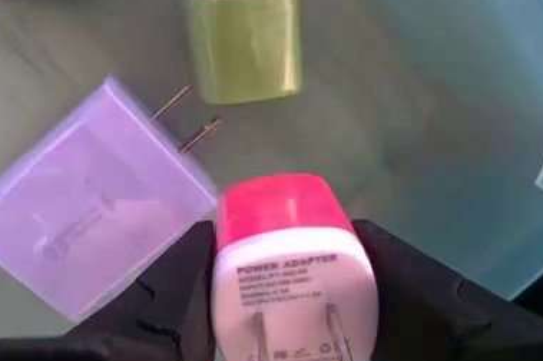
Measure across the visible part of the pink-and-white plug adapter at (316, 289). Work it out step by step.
Actual size: about 2.9 cm
Edge pixels: (212, 303), (375, 282)
Apparent size = sqrt((375 - 212)^2 + (303 - 282)^2) = 164 px
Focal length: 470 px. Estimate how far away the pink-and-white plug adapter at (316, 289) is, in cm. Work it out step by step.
Depth = focal length * actual size / apparent size = 470 * 2.9 / 164 = 8.3 cm
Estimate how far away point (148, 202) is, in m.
0.129
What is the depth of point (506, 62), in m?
0.117
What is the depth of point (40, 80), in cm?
13.8
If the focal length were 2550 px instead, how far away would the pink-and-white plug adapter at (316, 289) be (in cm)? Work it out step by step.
Depth = focal length * actual size / apparent size = 2550 * 2.9 / 164 = 45.1 cm
